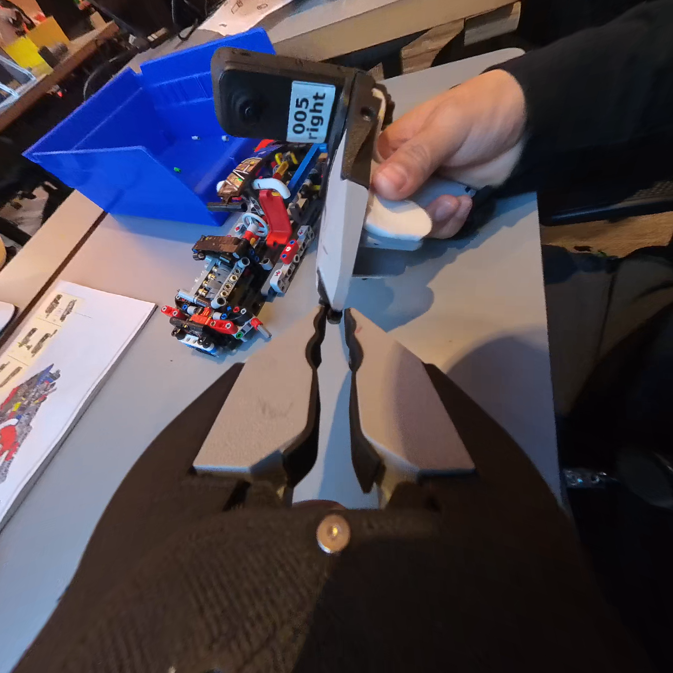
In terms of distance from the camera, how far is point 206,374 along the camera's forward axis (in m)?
0.24

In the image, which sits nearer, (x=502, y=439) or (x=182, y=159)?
(x=502, y=439)

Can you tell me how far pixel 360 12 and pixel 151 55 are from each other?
0.47 meters

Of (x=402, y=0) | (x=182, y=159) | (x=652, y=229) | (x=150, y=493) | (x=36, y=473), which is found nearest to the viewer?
(x=150, y=493)

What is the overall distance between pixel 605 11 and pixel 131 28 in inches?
38.33

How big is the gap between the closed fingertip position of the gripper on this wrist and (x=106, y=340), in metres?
0.28

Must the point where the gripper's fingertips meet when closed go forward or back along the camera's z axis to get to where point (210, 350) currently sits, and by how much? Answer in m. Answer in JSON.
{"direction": "forward", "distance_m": 0.077}

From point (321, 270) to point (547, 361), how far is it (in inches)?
5.64

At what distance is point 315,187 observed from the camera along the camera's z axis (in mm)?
287

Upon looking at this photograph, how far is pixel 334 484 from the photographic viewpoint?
0.17m

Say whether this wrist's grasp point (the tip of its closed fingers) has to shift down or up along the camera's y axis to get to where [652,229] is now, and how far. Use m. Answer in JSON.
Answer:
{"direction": "up", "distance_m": 0.308}

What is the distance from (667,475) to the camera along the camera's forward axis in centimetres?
14.8

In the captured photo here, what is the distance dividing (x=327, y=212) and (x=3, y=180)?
222.7cm

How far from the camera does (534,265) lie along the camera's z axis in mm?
199

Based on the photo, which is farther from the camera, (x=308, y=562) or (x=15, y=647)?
(x=15, y=647)

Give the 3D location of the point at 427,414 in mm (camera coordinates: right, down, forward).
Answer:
(25, 21, 77)

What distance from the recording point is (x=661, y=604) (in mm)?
149

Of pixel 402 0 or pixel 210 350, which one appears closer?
pixel 210 350

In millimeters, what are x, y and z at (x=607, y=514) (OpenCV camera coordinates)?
(167, 109, 174)

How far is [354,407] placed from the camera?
0.264 feet

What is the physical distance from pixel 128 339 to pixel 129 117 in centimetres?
39.7

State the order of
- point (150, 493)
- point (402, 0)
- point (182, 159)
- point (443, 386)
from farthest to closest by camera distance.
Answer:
point (182, 159) > point (402, 0) > point (443, 386) > point (150, 493)

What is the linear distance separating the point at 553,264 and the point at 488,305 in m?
0.17

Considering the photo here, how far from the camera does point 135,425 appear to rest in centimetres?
23.6

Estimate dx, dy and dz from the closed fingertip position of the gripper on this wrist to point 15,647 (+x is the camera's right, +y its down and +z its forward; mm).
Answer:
(-206, 214, 29)

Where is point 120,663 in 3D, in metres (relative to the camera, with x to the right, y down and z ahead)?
(-0.029, 0.043, 0.037)

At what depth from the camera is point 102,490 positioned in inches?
8.54
